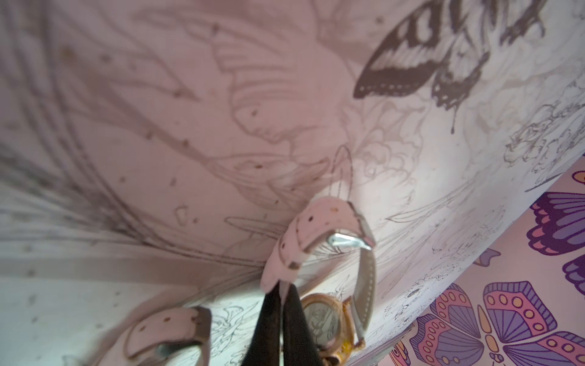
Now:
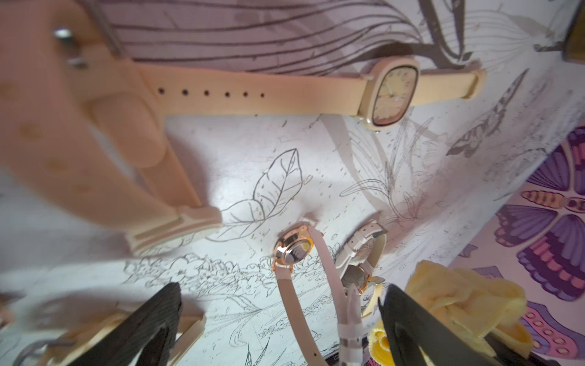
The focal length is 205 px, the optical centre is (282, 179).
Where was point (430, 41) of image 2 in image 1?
out of view
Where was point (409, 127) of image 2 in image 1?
out of view
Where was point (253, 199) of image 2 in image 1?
out of view
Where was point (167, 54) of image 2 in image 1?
out of view
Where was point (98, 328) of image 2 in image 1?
out of view
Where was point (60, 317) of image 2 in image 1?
out of view
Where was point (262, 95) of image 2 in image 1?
out of view
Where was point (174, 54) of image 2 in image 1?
out of view
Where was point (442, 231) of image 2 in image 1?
[428, 251]
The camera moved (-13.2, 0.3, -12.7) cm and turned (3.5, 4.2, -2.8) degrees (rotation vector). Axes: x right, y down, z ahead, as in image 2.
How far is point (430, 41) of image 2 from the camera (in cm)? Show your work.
In image 1: out of view, so can't triangulate
Depth by eye ≈ 10.9 cm
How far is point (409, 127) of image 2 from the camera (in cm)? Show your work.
In image 1: out of view, so can't triangulate
Depth by eye ≈ 13.9 cm
